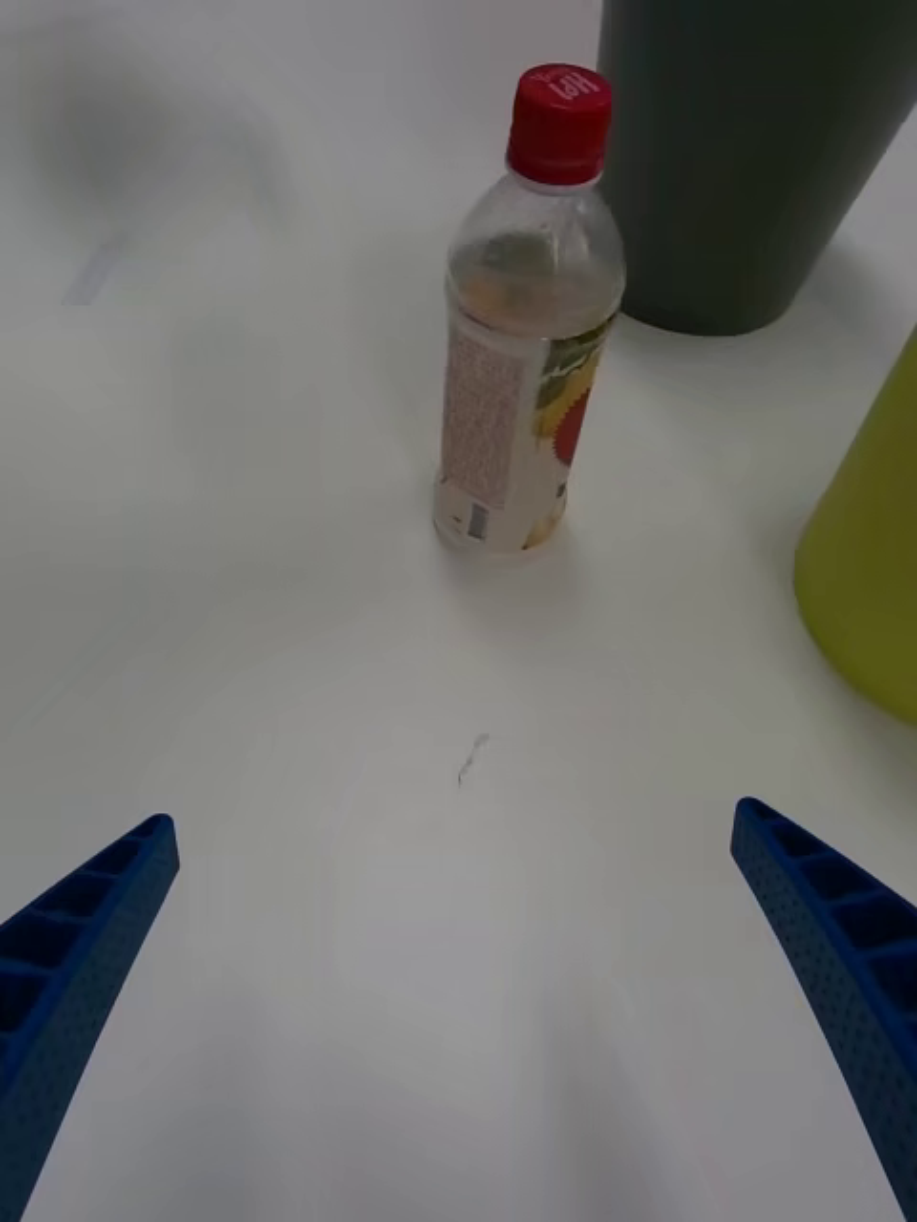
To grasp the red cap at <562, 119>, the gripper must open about 2.9 cm.
